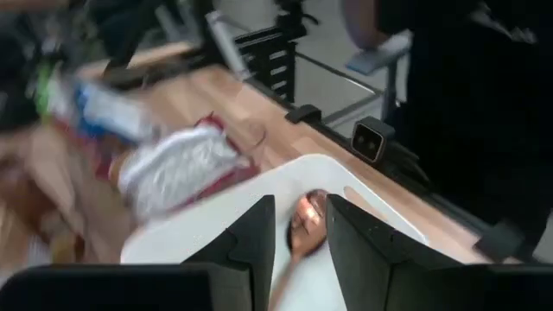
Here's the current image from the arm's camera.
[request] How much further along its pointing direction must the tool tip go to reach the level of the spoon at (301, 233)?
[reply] approx. 0.135 meters
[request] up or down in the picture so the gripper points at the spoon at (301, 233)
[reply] down
